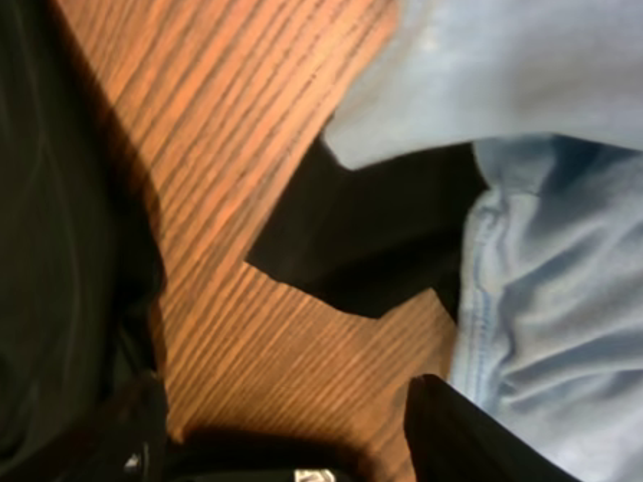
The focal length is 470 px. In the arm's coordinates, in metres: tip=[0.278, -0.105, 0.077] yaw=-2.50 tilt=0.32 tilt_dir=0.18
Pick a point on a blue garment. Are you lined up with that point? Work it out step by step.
Blue garment: at (606, 258)
Going straight down, the gripper lands at: (346, 268)
Error right in the image ≈ 0.072 m
Error up in the image ≈ 0.018 m
Image right, in the arm's axes = (cos(yaw), sin(yaw)) = (cos(-2.50), sin(-2.50)) = (-0.801, -0.598)
Image up, in the arm's axes = (-sin(yaw), cos(yaw)) = (0.598, -0.801)
Move = error right * image right + error up * image up = 0.072 * (-0.801, -0.598) + 0.018 * (0.598, -0.801) = (-0.047, -0.057) m
New position = tip + move = (0.278, -0.105) + (-0.047, -0.057) = (0.231, -0.162) m
Distance to move = sqrt((-0.047)^2 + (-0.057)^2) = 0.074 m
Lined up (within 0.02 m)? 0.074 >= 0.02, so no
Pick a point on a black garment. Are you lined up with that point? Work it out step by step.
Black garment: at (370, 243)
Going straight down, the gripper lands at: (346, 268)
Error right in the image ≈ 0.007 m
Error up in the image ≈ 0.010 m
Image right, in the arm's axes = (cos(yaw), sin(yaw)) = (cos(-2.50), sin(-2.50)) = (-0.801, -0.598)
Image up, in the arm's axes = (-sin(yaw), cos(yaw)) = (0.598, -0.801)
Move = error right * image right + error up * image up = 0.007 * (-0.801, -0.598) + 0.010 * (0.598, -0.801) = (0.000, -0.012) m
New position = tip + move = (0.278, -0.105) + (0.000, -0.012) = (0.278, -0.117) m
Distance to move = sqrt(0.000^2 + (-0.012)^2) = 0.012 m
Lined up (within 0.02 m)? 0.012 < 0.02, so yes
